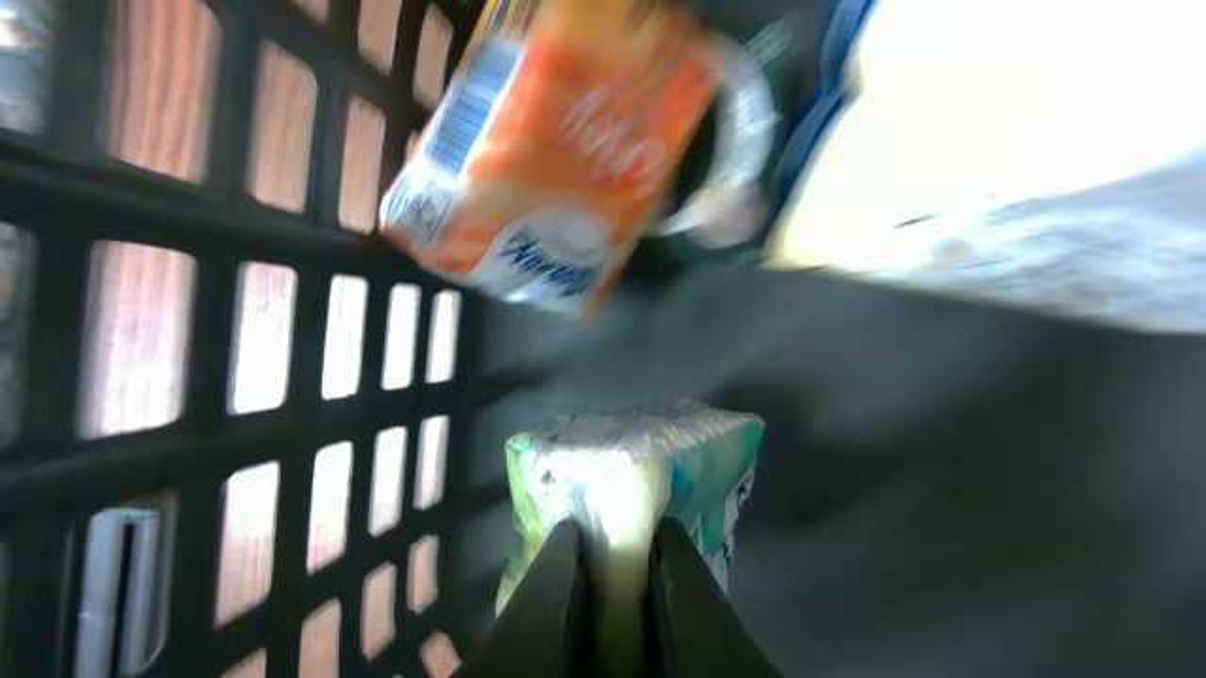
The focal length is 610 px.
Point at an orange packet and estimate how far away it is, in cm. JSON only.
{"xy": [547, 161], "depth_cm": 13.1}
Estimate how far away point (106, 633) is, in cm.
8.1
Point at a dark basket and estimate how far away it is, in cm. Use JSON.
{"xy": [283, 377], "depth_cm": 11.2}
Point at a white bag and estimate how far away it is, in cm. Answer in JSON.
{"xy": [1020, 130], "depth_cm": 14.3}
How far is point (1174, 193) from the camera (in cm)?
13.6
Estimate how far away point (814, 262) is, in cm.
17.5
